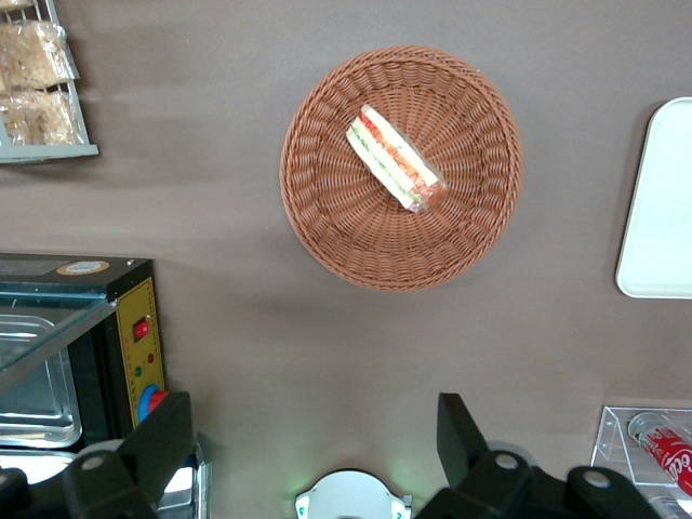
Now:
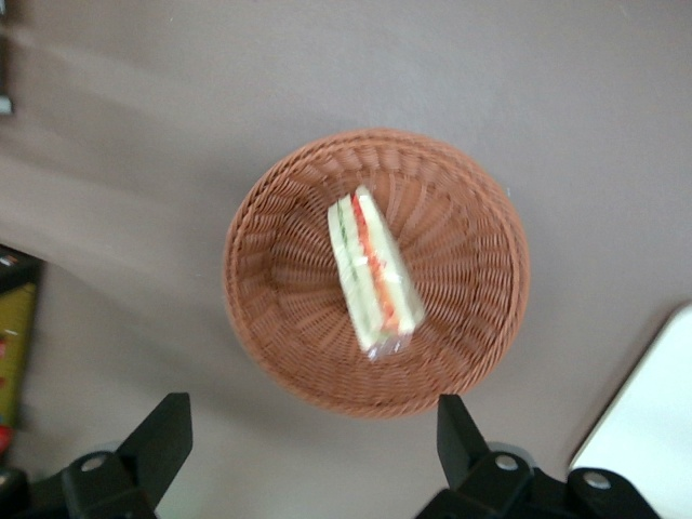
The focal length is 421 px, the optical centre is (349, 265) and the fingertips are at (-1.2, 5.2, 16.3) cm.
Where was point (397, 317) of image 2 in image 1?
[422, 176]
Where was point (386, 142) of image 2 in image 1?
[369, 61]
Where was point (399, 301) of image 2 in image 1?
[419, 166]
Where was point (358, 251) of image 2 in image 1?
[378, 147]
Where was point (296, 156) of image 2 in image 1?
[309, 98]
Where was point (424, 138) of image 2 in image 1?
[396, 48]
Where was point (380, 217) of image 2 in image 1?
[385, 119]
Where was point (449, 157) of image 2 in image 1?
[420, 55]
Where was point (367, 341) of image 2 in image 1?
[406, 201]
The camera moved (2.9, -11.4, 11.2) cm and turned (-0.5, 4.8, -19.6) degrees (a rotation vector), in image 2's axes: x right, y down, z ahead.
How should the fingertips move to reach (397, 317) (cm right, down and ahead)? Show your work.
In image 1: (422, 176)
Lens distortion: small
With the camera's turn undone = (422, 176) rotated by (0.5, -4.8, 19.6) degrees = (413, 197)
Disparity in y = 197 − 317 = -120 px
Pixels from centre = 197 − 265 = -68 px
Depth = (focal length × move down − pixels from centre × move ahead) ÷ disparity = (421 × (-11.4) − (-68) × 11.2) ÷ (-120) = (-4799.4 − (-761.6)) ÷ (-120) = -4037.8 ÷ (-120) = 33.6 cm
Right of the camera = (x − centre x) × depth ÷ focal length = (397 − 349) × 33.6 ÷ 421 = 3.8 cm
Down from the camera = (y − centre y) × depth ÷ focal length = (317 − 265) × 33.6 ÷ 421 = 4.2 cm
Offset = (right, down, depth) − fingertips = (3.8, 4.2, 33.6) − (-1.2, 5.2, 16.3) = (5.0, -1.0, 17.3) cm
Between the fingers? no
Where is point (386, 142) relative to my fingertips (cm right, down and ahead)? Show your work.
In image 1: (369, 61)
Lens distortion: small
With the camera's turn undone = (369, 61) rotated by (0.5, -4.8, 19.6) degrees = (402, 71)
Disparity in y = 71 − 142 = -71 px
Pixels from centre = 71 − 265 = -194 px
Depth = (focal length × move down − pixels from centre × move ahead) ÷ disparity = (421 × (-11.4) − (-194) × 11.2) ÷ (-71) = (-4799.4 − (-2172.8)) ÷ (-71) = -2626.6 ÷ (-71) = 37.0 cm
Right of the camera = (x − centre x) × depth ÷ focal length = (386 − 349) × 37.0 ÷ 421 = 3.3 cm
Down from the camera = (y − centre y) × depth ÷ focal length = (142 − 265) × 37.0 ÷ 421 = -10.8 cm
Offset = (right, down, depth) − fingertips = (3.3, -10.8, 37.0) − (-1.2, 5.2, 16.3) = (4.5, -16.0, 20.7) cm
Between the fingers? no
